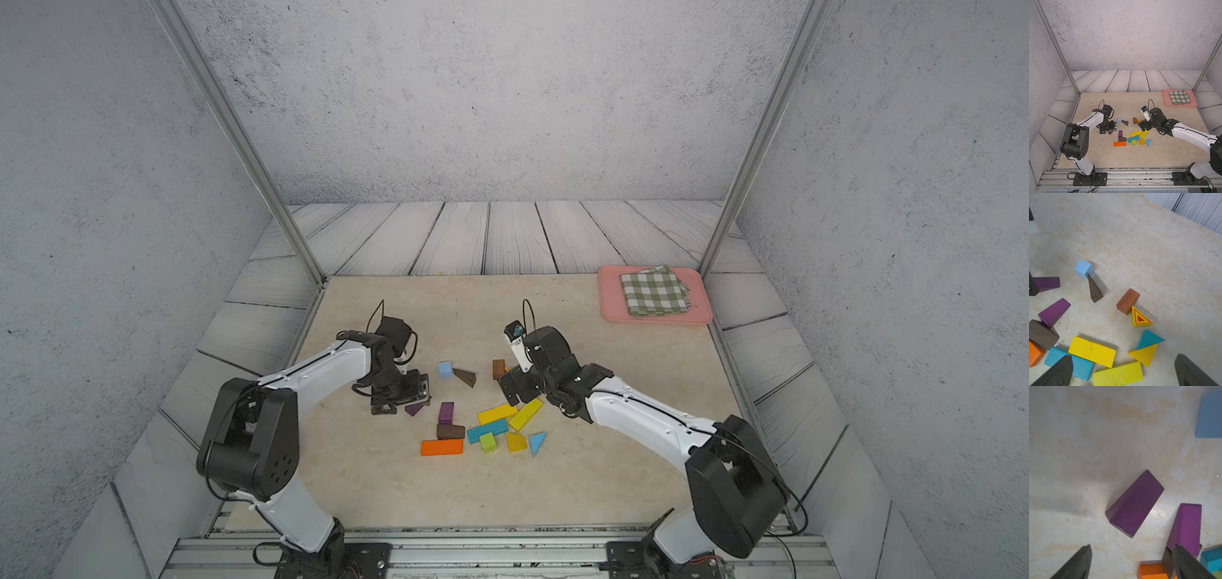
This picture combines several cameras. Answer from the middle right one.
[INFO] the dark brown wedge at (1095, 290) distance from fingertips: 17 centimetres
